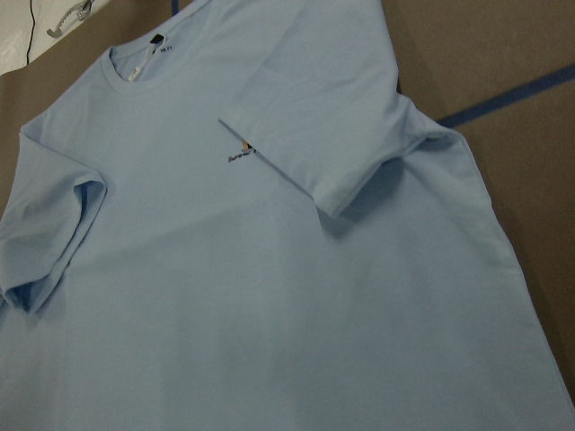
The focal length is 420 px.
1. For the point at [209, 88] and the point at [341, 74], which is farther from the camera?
The point at [209, 88].
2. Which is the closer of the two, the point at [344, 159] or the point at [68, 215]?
The point at [344, 159].
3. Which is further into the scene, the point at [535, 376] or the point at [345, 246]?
The point at [345, 246].
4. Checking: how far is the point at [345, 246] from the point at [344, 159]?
6.0 cm.
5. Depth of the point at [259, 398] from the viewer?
27.4 cm.
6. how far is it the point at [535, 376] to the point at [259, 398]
16.3 cm.
